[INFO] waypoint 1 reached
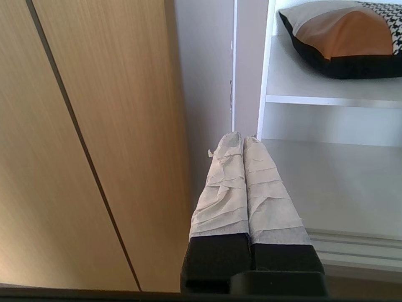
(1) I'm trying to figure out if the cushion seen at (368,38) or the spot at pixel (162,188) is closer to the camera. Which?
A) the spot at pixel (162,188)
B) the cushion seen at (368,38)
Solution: A
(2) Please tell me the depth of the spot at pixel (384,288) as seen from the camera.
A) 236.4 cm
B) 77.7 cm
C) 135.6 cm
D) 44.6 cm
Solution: B
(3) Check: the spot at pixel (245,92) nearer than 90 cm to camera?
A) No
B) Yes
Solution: B
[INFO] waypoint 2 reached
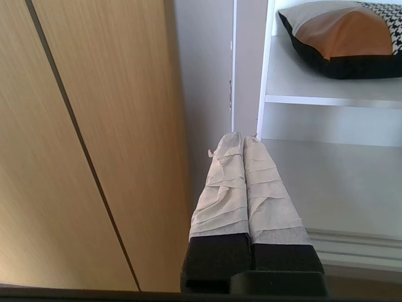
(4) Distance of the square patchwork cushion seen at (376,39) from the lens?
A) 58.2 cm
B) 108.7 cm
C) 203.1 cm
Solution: A
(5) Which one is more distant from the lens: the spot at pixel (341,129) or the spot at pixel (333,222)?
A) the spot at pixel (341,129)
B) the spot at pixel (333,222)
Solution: A
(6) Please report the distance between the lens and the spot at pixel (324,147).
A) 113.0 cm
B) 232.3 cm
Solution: A
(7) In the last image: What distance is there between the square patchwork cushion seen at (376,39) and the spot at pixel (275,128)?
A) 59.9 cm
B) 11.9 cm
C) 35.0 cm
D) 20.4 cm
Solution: A
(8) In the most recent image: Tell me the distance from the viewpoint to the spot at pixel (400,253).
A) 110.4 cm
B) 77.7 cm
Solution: B
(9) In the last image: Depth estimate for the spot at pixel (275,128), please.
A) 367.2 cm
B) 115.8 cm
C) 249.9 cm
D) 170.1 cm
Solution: B
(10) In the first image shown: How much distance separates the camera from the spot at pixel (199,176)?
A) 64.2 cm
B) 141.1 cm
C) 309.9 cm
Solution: A
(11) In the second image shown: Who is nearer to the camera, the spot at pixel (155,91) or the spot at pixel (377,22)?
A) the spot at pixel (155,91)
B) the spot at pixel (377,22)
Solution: A
